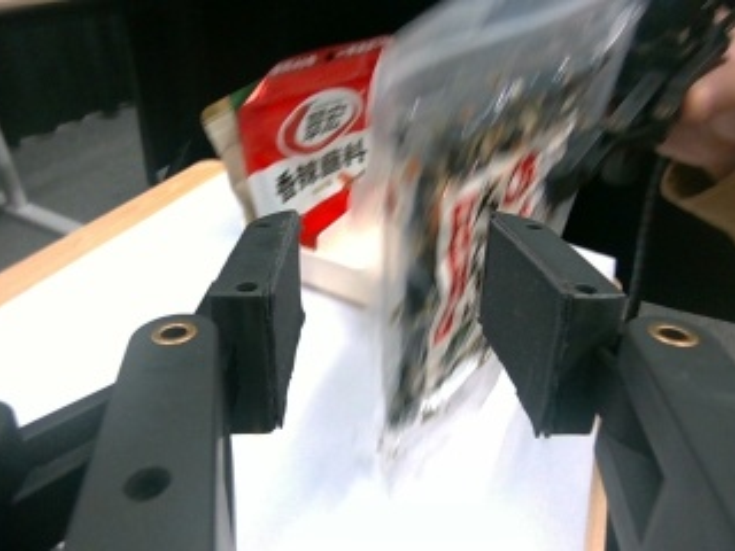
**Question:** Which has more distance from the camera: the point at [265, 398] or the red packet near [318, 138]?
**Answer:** red packet near [318, 138]

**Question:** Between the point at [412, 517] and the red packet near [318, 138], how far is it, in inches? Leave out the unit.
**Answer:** 12.5

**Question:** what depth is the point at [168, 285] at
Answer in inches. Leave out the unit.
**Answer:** 19.0

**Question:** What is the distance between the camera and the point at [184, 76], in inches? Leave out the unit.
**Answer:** 56.2

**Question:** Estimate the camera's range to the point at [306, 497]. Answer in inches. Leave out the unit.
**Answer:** 12.8

